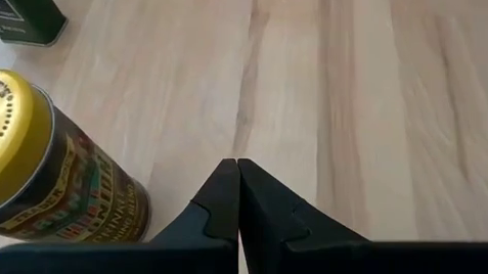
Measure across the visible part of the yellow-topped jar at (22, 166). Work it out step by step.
Real size ~ 5.1 cm
Endpoints: (10, 235), (37, 89)
Size in the image = sqrt((37 - 10)**2 + (235 - 89)**2) = 148 px
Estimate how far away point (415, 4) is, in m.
0.220
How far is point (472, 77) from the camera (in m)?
0.188
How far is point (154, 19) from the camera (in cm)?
26.1
